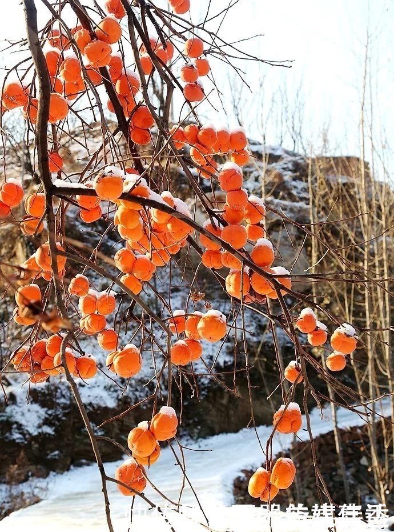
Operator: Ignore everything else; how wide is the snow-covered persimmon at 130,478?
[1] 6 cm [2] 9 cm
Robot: 1
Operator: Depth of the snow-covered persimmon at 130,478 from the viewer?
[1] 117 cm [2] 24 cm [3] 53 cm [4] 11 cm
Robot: 1
